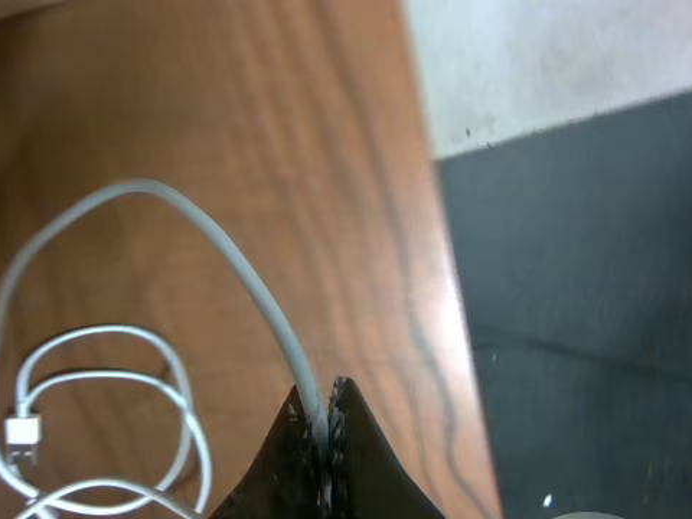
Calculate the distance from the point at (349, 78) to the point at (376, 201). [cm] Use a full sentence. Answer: The real-world distance between the point at (349, 78) and the point at (376, 201) is approximately 5.3 cm.
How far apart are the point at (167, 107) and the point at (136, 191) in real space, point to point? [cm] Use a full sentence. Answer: The distance separating the point at (167, 107) and the point at (136, 191) is roughly 3.9 cm.
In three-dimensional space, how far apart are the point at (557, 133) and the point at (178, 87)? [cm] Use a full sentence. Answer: The distance from the point at (557, 133) to the point at (178, 87) is 99.2 cm.
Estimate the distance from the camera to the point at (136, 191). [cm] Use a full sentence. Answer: The point at (136, 191) lies at roughly 20.2 cm from the camera.
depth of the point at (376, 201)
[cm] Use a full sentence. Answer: From the lens, the point at (376, 201) is about 21.1 cm away.
